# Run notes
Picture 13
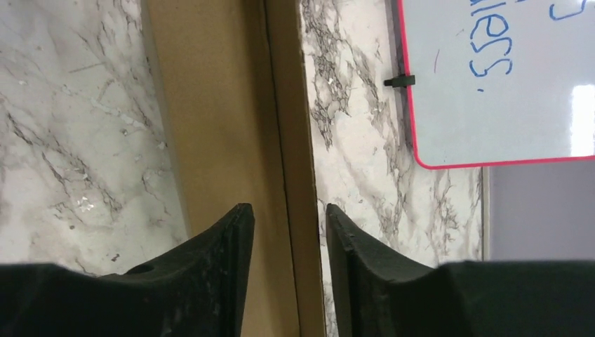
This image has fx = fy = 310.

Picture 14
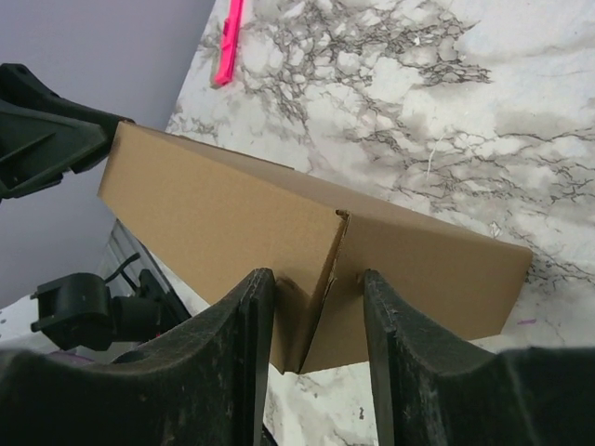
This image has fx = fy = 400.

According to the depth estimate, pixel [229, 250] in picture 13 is 96 mm from the camera.
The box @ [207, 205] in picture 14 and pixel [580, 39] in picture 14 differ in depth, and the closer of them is the box @ [207, 205] in picture 14.
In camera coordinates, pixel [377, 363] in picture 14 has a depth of 99 mm.
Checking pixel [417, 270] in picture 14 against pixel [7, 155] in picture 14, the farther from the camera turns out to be pixel [7, 155] in picture 14.
